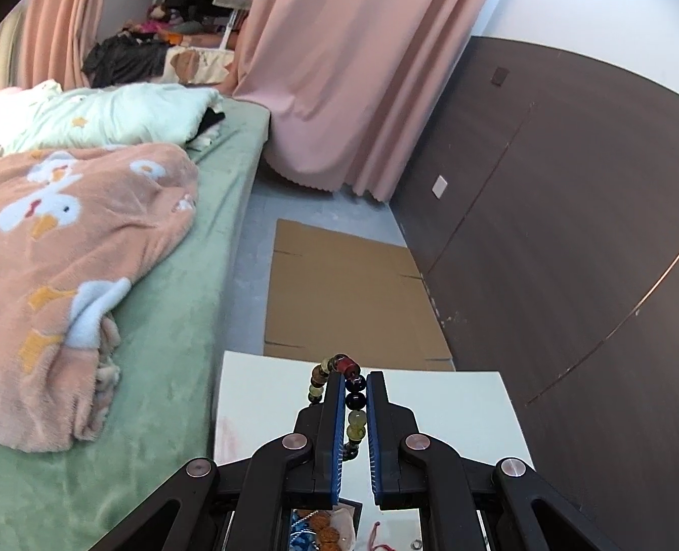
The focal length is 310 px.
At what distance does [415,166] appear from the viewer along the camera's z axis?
5.294 feet

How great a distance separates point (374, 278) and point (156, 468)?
44.60 inches

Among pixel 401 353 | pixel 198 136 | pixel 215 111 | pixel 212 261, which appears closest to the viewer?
pixel 212 261

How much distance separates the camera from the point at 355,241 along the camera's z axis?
1.452m

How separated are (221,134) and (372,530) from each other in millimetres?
981

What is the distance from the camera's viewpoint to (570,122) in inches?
26.72

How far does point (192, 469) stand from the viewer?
6.0 centimetres

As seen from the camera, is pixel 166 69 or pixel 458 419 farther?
pixel 166 69

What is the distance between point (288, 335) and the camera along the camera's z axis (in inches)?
37.14

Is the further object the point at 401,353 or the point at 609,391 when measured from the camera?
the point at 401,353

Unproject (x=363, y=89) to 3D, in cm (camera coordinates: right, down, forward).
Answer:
(10.0, -86.7, 125.8)

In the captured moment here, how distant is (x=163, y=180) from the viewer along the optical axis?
49.6 centimetres

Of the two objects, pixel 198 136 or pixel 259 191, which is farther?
pixel 259 191

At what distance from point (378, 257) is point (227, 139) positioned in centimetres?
84.8

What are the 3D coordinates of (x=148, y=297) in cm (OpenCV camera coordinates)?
(-26.0, 2.5, 36.7)

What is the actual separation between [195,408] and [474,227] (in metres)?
1.096

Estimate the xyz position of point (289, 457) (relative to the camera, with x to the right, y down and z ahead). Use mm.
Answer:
(-13, 46, 69)

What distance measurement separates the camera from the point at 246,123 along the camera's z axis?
38.62 inches

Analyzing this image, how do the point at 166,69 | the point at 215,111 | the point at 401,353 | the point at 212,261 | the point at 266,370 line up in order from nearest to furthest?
1. the point at 266,370
2. the point at 212,261
3. the point at 215,111
4. the point at 401,353
5. the point at 166,69

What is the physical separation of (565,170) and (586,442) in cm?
75.0

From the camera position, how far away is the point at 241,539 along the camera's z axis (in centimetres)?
4.1

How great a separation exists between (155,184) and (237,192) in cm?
20.0

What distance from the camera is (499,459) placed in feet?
1.115
